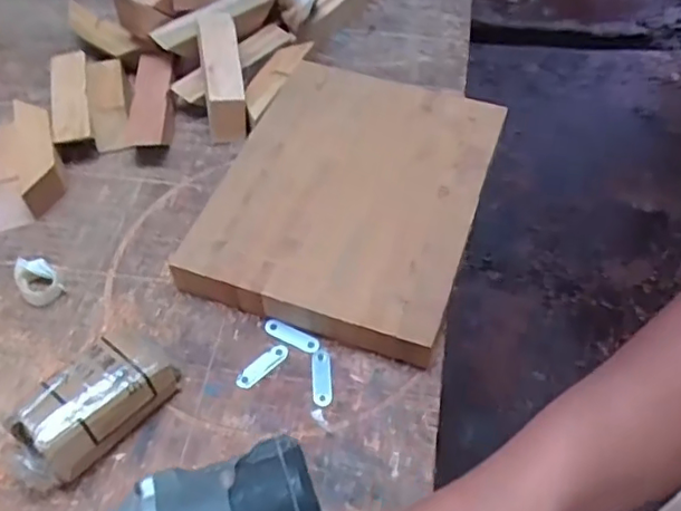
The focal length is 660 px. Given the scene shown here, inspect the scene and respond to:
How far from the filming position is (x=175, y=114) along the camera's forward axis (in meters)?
0.804

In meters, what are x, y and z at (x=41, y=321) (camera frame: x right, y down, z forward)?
(-0.284, 0.063, 0.628)

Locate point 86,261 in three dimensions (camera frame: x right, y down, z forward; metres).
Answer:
(-0.258, 0.006, 0.670)

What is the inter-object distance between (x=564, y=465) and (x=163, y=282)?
0.446 metres

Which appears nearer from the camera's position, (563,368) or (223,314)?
(223,314)

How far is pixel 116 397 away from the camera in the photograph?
0.529 meters

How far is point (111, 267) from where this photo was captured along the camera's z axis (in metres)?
0.663

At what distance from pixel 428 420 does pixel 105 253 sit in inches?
14.32

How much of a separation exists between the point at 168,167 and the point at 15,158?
157 mm

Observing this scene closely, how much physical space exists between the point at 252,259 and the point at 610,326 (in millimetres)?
1204

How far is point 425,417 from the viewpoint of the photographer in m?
0.562

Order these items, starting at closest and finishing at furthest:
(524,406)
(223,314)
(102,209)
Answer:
(223,314), (102,209), (524,406)

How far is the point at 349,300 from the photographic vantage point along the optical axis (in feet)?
1.902

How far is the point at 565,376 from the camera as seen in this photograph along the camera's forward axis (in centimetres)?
146.5

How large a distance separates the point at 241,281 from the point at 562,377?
1.066 m

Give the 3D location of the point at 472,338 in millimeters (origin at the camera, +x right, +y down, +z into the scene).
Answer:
(310, 195, 1545)

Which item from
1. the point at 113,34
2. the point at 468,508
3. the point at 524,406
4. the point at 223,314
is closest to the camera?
the point at 468,508

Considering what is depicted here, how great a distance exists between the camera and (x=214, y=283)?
0.615m

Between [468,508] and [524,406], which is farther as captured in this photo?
[524,406]

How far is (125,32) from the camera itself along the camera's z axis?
82.4 centimetres

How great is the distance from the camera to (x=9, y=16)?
0.944 metres

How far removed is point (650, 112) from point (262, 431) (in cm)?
201.4

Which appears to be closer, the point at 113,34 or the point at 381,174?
the point at 381,174
